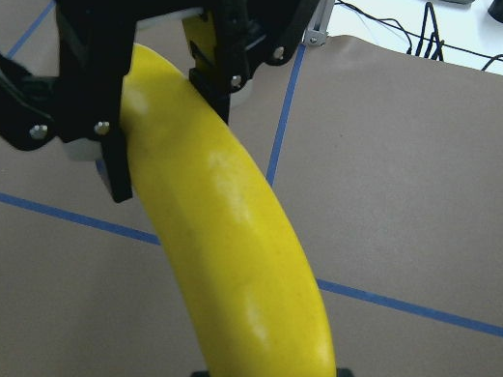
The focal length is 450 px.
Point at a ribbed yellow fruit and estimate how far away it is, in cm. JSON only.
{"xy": [229, 240], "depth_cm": 13.9}
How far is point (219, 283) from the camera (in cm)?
13.6
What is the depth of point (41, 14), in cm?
68.8
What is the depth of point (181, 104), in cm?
17.0
